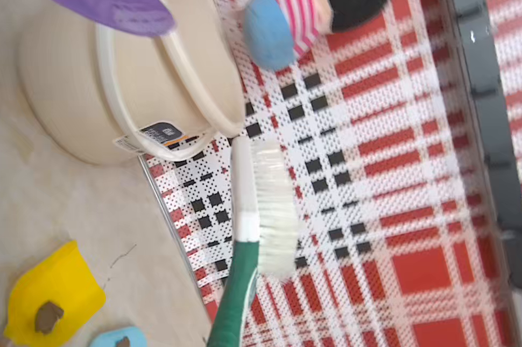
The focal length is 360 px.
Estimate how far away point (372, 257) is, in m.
0.565
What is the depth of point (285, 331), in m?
0.648
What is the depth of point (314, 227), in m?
0.579
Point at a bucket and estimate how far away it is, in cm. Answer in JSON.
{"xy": [121, 92], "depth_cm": 32.3}
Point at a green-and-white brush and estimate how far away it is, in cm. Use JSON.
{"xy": [265, 222], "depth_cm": 15.1}
